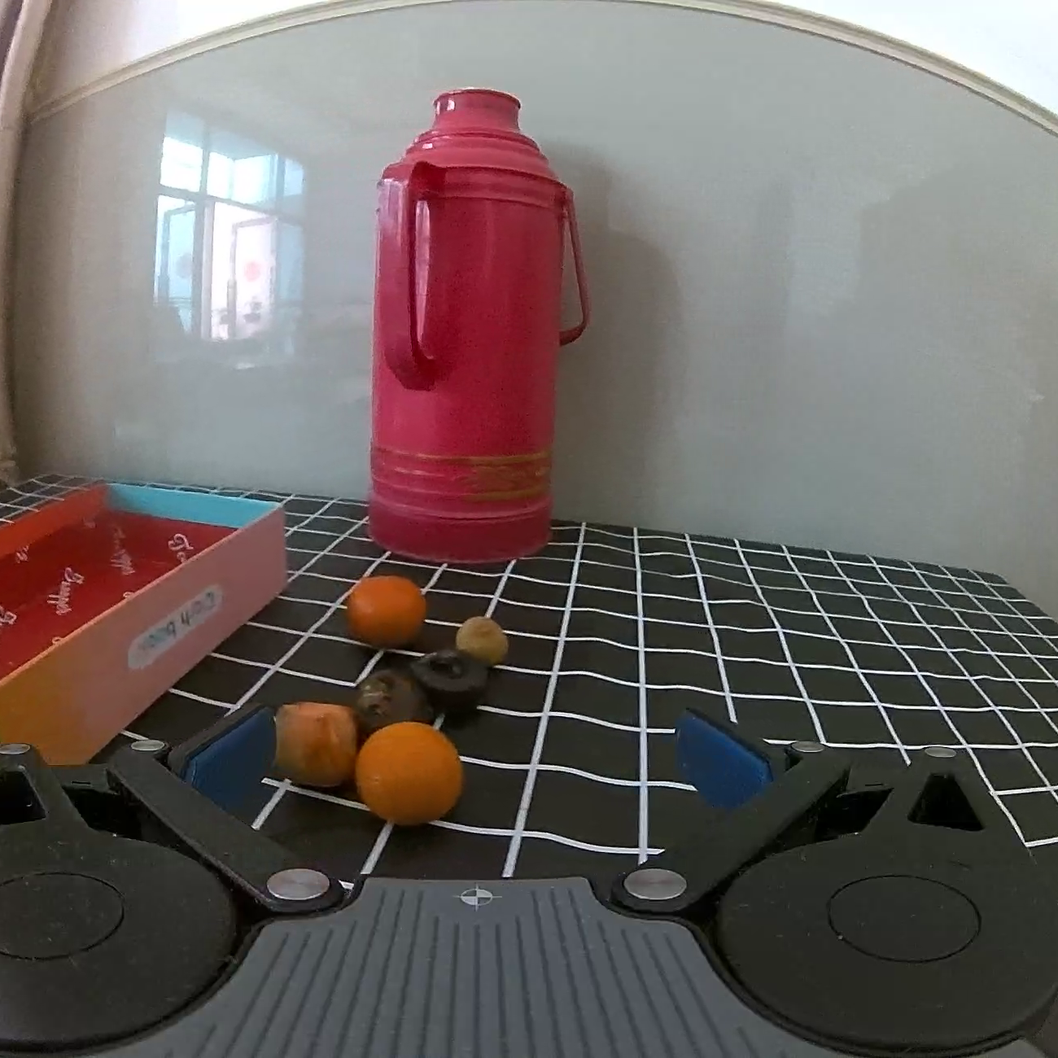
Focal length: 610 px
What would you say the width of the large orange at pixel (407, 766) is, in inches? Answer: About 1.5 inches.
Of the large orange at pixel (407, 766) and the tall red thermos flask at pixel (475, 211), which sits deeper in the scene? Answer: The tall red thermos flask.
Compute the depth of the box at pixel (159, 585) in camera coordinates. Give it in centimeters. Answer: About 25.7 centimeters.
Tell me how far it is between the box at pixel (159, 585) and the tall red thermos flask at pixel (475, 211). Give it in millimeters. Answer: About 303 millimeters.
